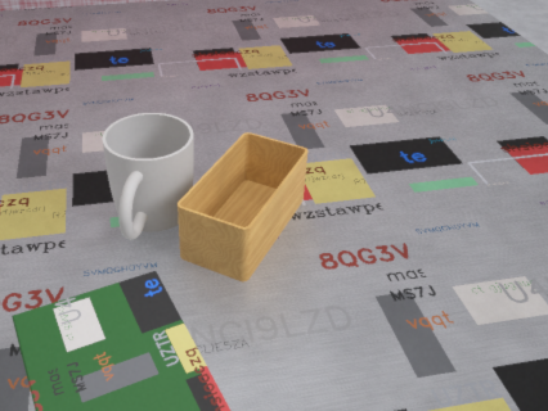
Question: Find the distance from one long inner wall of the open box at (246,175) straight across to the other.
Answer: Roughly 2.3 inches

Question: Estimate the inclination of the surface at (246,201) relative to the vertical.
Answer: Roughly 90 degrees

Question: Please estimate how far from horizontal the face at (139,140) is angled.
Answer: Roughly 89 degrees

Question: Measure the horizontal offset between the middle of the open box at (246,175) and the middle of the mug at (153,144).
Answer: Roughly 3.3 inches

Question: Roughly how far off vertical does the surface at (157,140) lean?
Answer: Roughly 2 degrees

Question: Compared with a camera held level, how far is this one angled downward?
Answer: Roughly 38 degrees

